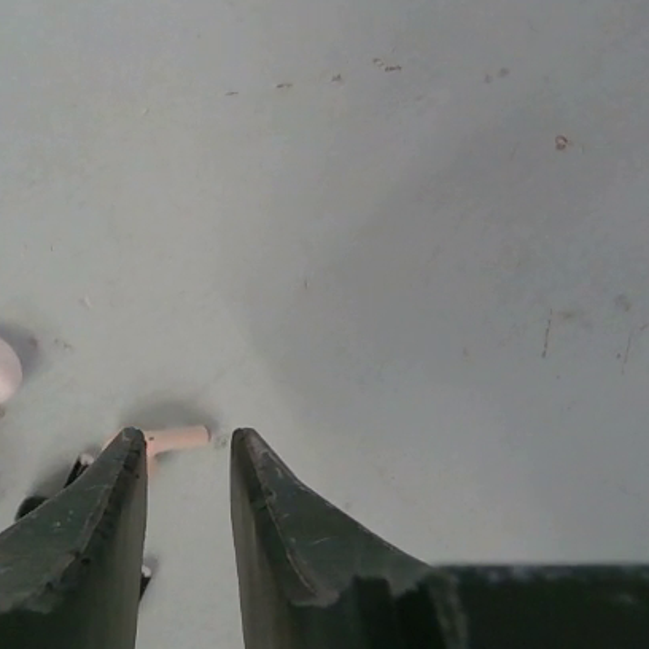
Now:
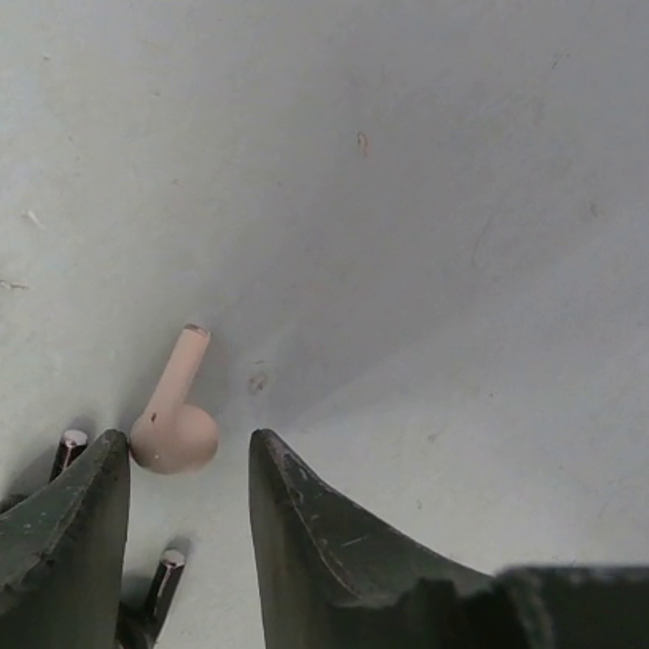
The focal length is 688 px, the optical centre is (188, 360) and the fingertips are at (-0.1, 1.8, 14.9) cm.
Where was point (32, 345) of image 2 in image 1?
[69, 388]
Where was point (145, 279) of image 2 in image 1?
[153, 354]
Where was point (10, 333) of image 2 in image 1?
[56, 377]
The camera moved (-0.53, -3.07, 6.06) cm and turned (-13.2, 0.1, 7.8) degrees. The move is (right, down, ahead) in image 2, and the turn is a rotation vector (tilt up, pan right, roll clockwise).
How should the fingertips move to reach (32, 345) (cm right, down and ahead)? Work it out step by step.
Match in image 1: (69, 388)
Lens distortion: small
Corrected for the turn = (69, 388) rotated by (13.2, -0.1, -7.8) degrees = (60, 245)
Parallax in y = 245 - 345 = -100 px
Pixels from centre = 245 - 360 = -115 px
Depth = (focal length * move down - pixels from centre * move ahead) / parallax = (688 * (-3.07) - (-115) * 6.06) / (-100) = (-2112.16 - (-696.9)) / (-100) = -1415.26 / (-100) = 14.2 cm
Right of the camera = (x - centre x) * depth / focal length = (32 - 188) * 14.2 / 688 = -3.2 cm
Down from the camera = (y - centre y) * depth / focal length = (345 - 360) * 14.2 / 688 = -0.3 cm
From the fingertips = (right, down, depth) - fingertips = (-3.2, -0.3, 14.2) - (-0.1, 1.8, 14.9) = (-3.1, -2.1, -0.7) cm
Would closing now pinch that exact spot? no
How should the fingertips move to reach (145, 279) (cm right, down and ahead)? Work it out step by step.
Match in image 1: (153, 354)
Lens distortion: small
Corrected for the turn = (153, 354) rotated by (13.2, -0.1, -7.8) degrees = (139, 198)
Parallax in y = 198 - 279 = -81 px
Pixels from centre = 198 - 360 = -162 px
Depth = (focal length * move down - pixels from centre * move ahead) / parallax = (688 * (-3.07) - (-162) * 6.06) / (-81) = (-2112.16 - (-981.72)) / (-81) = -1130.44 / (-81) = 14.0 cm
Right of the camera = (x - centre x) * depth / focal length = (145 - 188) * 14.0 / 688 = -0.9 cm
Down from the camera = (y - centre y) * depth / focal length = (279 - 360) * 14.0 / 688 = -1.6 cm
From the fingertips = (right, down, depth) - fingertips = (-0.9, -1.6, 14.0) - (-0.1, 1.8, 14.9) = (-0.8, -3.4, -0.9) cm
Would closing now pinch that exact spot? no
